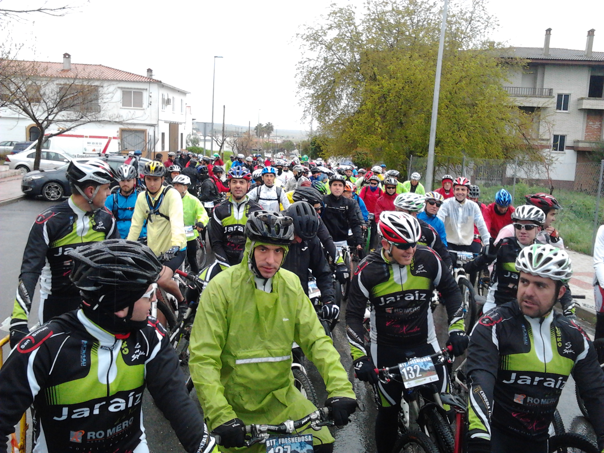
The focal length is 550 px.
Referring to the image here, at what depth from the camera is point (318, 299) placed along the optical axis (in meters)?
6.20

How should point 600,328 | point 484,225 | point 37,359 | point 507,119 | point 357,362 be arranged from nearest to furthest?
point 37,359 < point 357,362 < point 600,328 < point 484,225 < point 507,119

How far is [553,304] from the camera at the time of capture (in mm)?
3363

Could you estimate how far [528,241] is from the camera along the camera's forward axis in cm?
591

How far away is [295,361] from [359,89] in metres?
24.2

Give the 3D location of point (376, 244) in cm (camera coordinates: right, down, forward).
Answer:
(181, 45, 1355)

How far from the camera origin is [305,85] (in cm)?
2942

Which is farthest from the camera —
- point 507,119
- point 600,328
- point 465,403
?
point 507,119

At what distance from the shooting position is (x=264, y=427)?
9.87 ft

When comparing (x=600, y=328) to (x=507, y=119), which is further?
(x=507, y=119)

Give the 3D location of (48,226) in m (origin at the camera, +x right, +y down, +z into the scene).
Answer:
(-1.96, 0.00, 4.29)

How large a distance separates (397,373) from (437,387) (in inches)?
14.5

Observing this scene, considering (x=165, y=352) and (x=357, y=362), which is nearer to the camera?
(x=165, y=352)

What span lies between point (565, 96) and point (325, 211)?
147 feet

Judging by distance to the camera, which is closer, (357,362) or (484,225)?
(357,362)

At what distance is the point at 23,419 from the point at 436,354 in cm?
293

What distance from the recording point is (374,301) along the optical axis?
4488 millimetres

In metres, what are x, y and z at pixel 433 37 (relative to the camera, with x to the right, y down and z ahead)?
(6.36, -9.08, 26.72)

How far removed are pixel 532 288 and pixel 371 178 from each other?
35.2 feet

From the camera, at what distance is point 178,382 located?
102 inches

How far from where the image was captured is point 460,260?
9.21 m

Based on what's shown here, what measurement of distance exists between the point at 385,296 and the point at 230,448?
1767 mm

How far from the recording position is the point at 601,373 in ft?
10.8
